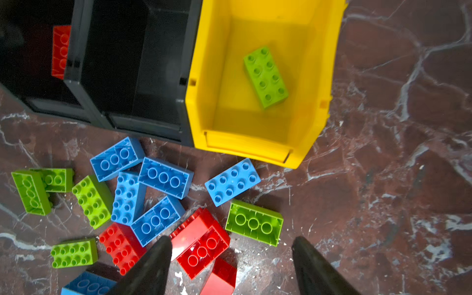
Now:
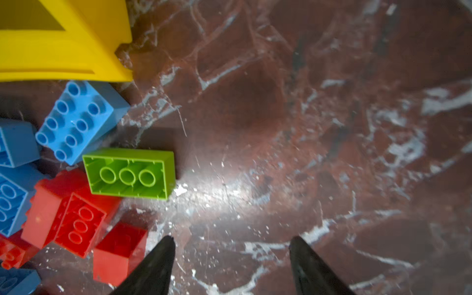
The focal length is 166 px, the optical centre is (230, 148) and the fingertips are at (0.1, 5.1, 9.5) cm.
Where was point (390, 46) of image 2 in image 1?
[422, 184]
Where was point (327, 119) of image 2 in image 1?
[384, 217]
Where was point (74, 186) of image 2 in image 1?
[211, 221]
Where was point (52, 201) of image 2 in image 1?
[201, 228]
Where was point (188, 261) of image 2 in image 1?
out of view
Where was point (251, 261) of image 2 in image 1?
out of view
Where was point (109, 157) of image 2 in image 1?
[248, 208]
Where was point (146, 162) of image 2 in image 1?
[271, 217]
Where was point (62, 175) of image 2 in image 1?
[202, 211]
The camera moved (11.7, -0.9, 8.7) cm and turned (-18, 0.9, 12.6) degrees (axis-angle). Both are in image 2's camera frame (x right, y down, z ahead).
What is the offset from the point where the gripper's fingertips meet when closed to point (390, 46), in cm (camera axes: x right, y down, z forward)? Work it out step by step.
In image 1: (422, 184)
Lens distortion: small, but non-square pixels can throw off triangulation
Depth by eye ≈ 11.0 cm
Right of the camera ≈ 10.6 cm
Down from the camera ≈ -6.3 cm
From the fingertips = (right, down, depth) - fingertips = (10.6, -6.3, 11.0) - (0.1, 5.1, 9.5) = (10.5, -11.4, 1.5) cm
Would closing now pinch that exact spot? no
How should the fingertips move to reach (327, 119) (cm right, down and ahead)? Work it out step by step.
In image 1: (384, 217)
Lens distortion: small
With the camera's turn undone = (384, 217) rotated by (18, -0.9, -12.6) degrees = (378, 129)
Disparity in x = 378 - 327 = 51 px
Pixels from centre = 378 - 230 = 148 px
Depth = (focal length · move right - pixels from centre · move ahead) / disparity = (166 · 11.7 - 148 · 8.7) / 51 = (1942.2 - 1287.6) / 51 = 654.6 / 51 = 12.8 cm
Right of the camera = (x - centre x) · depth / focal length = (327 - 230) · 12.8 / 166 = 7.5 cm
Down from the camera = (y - centre y) · depth / focal length = (119 - 148) · 12.8 / 166 = -2.2 cm
From the fingertips = (right, down, depth) - fingertips = (7.5, -2.2, 12.8) - (0.1, 5.1, 9.5) = (7.4, -7.3, 3.3) cm
Would closing now pinch that exact spot? no
